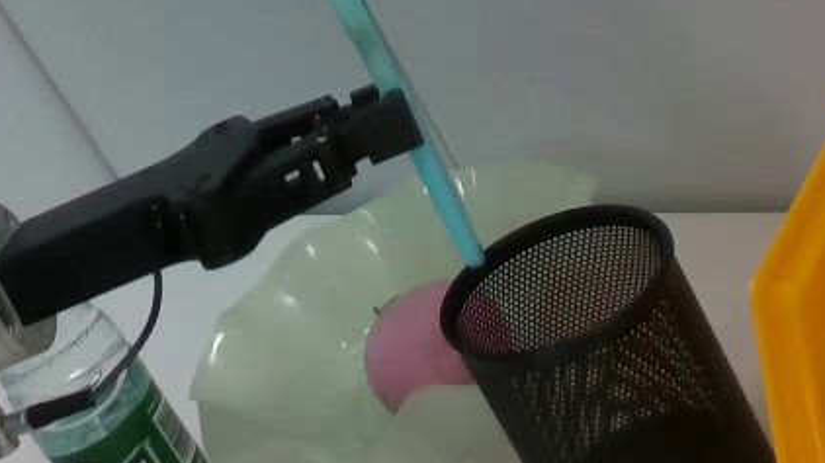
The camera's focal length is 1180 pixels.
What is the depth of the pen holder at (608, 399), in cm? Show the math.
Real span ≈ 7.5 cm
Edge pixels: (515, 446), (722, 349)
Span in pixels = sqrt((722 - 515)^2 + (446 - 349)^2) = 229 px
Distance = focal length * real span / span in pixels = 1180 * 7.5 / 229 = 38.6 cm
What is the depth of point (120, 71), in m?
0.929
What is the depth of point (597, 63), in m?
0.588
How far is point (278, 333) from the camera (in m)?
0.621
